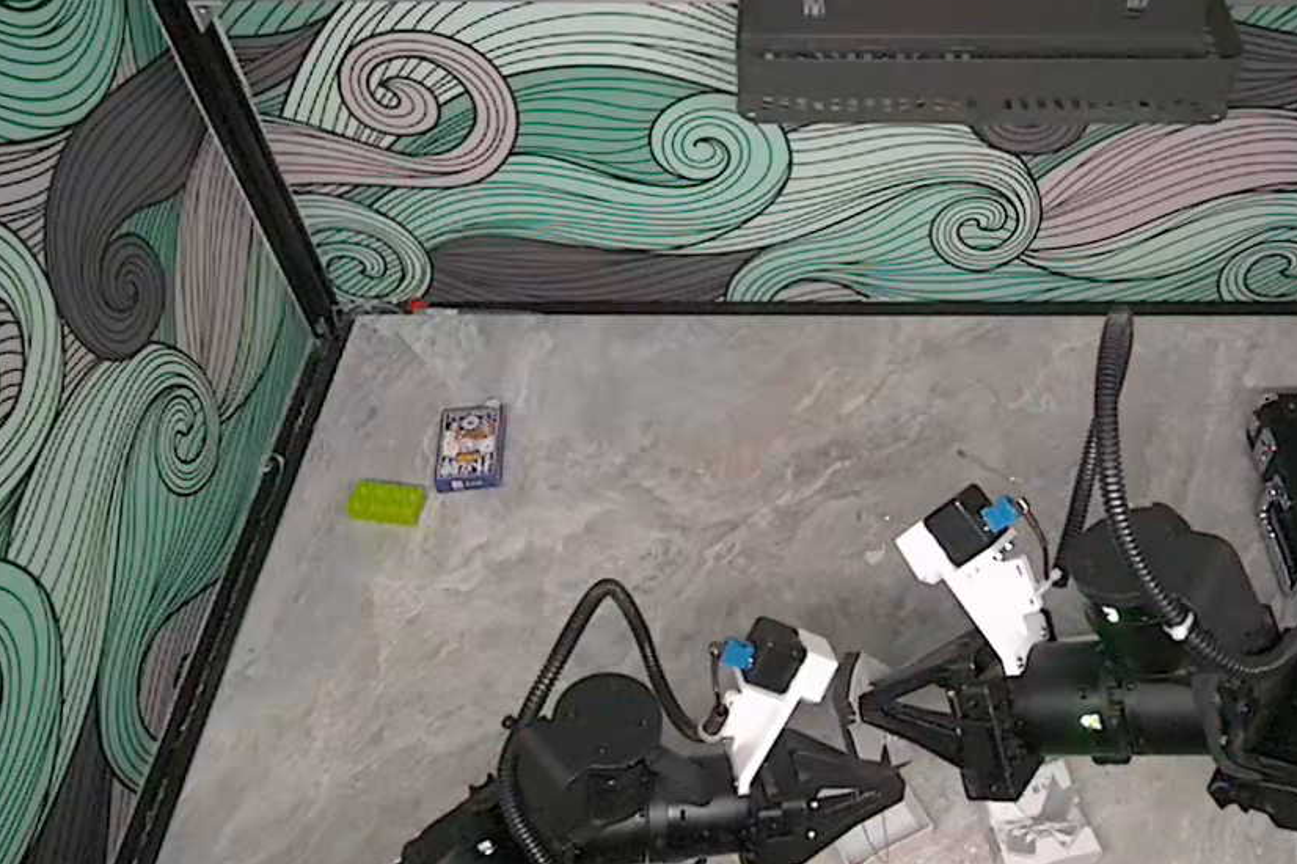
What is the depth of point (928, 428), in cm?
114.1
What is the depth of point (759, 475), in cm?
110.2
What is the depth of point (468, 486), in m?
1.07
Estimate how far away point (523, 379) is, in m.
1.18
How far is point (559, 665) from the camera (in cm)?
58.7
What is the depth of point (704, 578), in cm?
102.5
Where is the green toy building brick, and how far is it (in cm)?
(368, 503), 105.4 cm
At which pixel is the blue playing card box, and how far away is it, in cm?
(470, 435), 110.5 cm
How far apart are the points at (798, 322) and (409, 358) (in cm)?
41.1
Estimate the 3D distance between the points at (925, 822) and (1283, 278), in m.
0.75
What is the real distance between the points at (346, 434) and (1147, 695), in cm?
86.5
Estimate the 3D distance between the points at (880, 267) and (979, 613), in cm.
70.0
